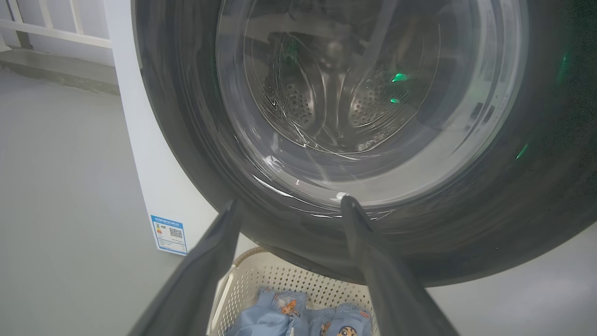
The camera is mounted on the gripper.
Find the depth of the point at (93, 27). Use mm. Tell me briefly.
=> In this image, the depth of the point at (93, 27) is roughly 1054 mm.
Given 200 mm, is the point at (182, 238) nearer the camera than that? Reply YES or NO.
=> NO
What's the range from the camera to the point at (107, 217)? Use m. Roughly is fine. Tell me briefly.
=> The z-distance from the camera to the point at (107, 217) is 0.59 m.
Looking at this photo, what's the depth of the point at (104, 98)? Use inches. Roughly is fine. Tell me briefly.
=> Looking through the camera, the point at (104, 98) is about 44 in away.
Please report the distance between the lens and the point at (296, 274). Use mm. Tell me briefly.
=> The point at (296, 274) lies at roughly 475 mm from the camera.
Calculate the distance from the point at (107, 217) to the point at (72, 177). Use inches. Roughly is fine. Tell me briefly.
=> The straight-line distance between the point at (107, 217) and the point at (72, 177) is 9 in.
